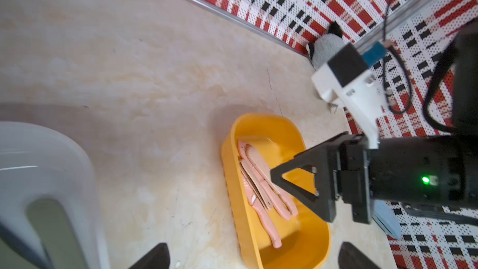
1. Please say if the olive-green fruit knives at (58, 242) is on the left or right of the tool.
Left
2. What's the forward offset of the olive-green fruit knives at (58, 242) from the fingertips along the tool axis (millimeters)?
52 millimeters
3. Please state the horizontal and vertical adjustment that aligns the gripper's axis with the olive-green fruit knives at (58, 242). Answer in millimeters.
Left by 187 millimeters, then down by 61 millimeters
